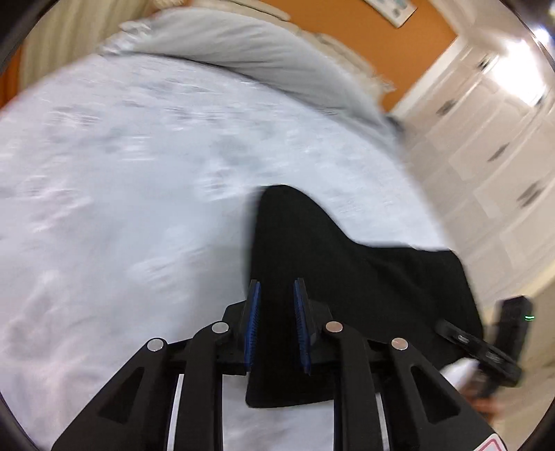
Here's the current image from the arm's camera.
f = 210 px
Q1. Give the depth of the spot at (181, 350) relative to the camera.
Options: 68 millimeters | 130 millimeters
A1. 68 millimeters

Q2. Which is closer to where the photo was taken from, the spot at (121, 319) or the spot at (253, 72)?
Options: the spot at (121, 319) | the spot at (253, 72)
A2. the spot at (121, 319)

Q3. What's the depth of the white bed near (121, 173) in this frame?
Options: 202 millimeters | 722 millimeters | 107 millimeters | 382 millimeters
A3. 202 millimeters

Q4. Which has the larger distance to the camera, the spot at (394, 104) or the spot at (455, 222)?
Options: the spot at (394, 104) | the spot at (455, 222)
A4. the spot at (394, 104)

Q5. How far off is the spot at (338, 65) from whoever took this picture?
Options: 1289 millimeters | 1937 millimeters
A5. 1289 millimeters

